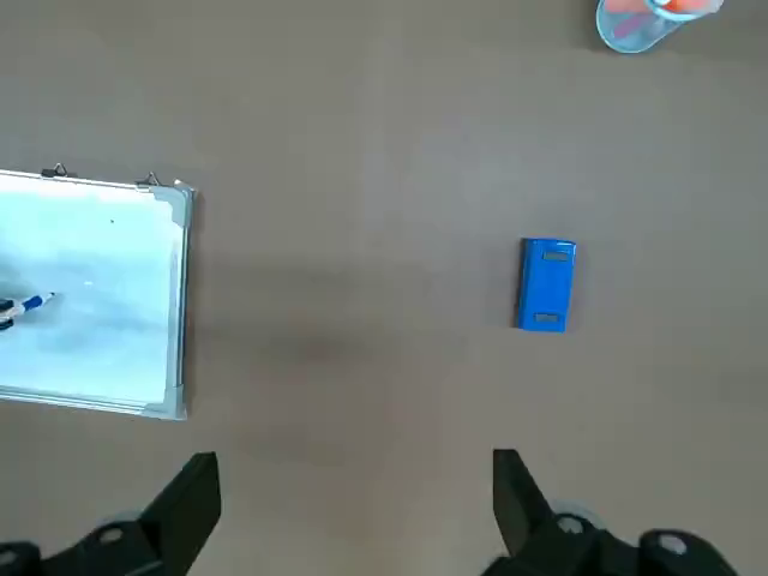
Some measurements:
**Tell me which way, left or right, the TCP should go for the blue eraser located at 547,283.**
right

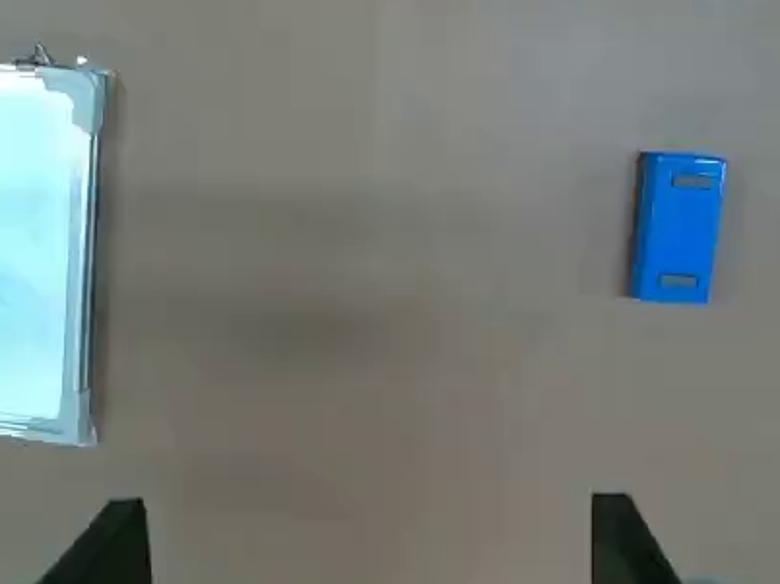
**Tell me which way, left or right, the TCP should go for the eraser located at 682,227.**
right

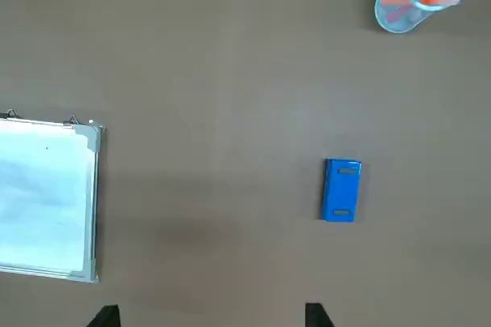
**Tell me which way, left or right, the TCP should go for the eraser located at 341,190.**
right

